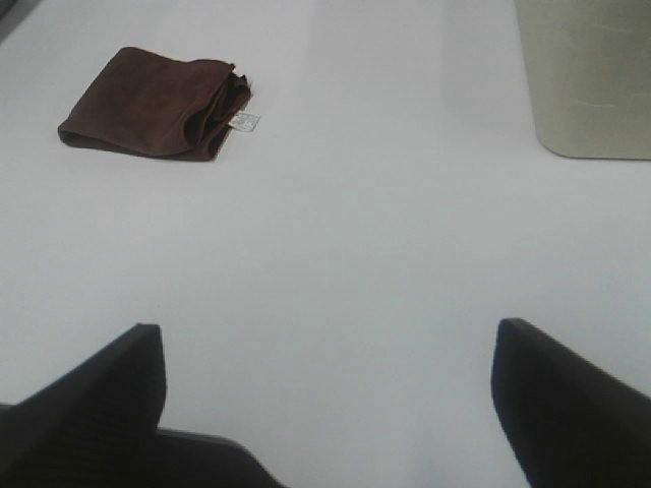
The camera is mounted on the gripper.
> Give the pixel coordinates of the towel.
x=156, y=102
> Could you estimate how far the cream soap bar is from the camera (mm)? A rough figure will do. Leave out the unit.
no cream soap bar visible
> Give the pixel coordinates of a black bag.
can't see any black bag
